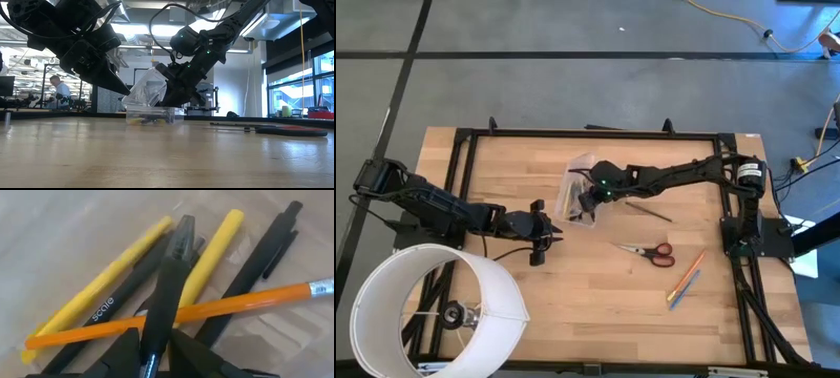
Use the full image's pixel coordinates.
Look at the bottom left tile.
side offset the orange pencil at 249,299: right 4.5 centimeters
